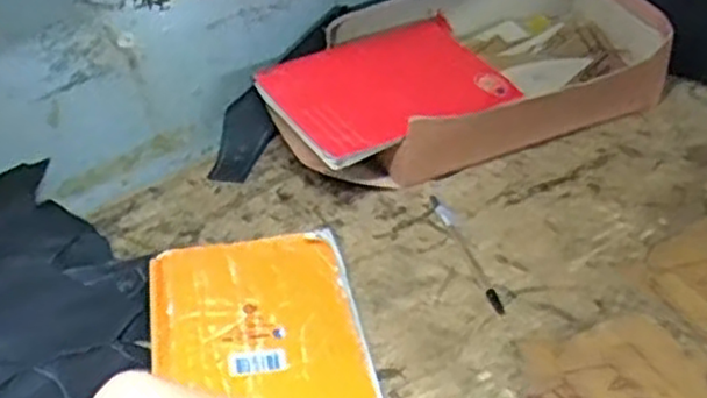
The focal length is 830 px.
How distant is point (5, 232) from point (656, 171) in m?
0.545

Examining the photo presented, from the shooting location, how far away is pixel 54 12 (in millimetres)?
646

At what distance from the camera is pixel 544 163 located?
73.8 cm

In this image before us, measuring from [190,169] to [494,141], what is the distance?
280mm

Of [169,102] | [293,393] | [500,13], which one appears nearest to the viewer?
[293,393]

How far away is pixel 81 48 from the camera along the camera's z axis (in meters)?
0.675

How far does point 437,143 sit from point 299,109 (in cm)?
12.1

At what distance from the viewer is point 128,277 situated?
654mm

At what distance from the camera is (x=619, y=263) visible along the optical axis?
643mm

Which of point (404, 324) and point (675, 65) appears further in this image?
point (675, 65)

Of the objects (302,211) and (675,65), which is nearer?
(302,211)

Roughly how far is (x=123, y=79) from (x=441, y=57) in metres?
0.284

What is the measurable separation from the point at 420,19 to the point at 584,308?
0.367 meters

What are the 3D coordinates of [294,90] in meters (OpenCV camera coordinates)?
(-0.051, -0.095, 0.725)

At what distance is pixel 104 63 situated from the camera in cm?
69.6

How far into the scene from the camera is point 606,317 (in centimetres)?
60.3

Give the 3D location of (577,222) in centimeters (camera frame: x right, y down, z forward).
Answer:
(18.4, 2.0, 68.2)

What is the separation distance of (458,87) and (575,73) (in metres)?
0.122

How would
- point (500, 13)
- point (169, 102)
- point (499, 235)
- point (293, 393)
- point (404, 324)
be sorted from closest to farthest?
point (293, 393) < point (404, 324) < point (499, 235) < point (169, 102) < point (500, 13)

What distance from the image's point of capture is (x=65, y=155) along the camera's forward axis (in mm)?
714

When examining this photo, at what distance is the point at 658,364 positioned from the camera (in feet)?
1.832

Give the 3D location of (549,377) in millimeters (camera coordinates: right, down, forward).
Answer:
(132, 120, 559)

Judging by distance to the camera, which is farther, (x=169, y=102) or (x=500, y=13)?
(x=500, y=13)
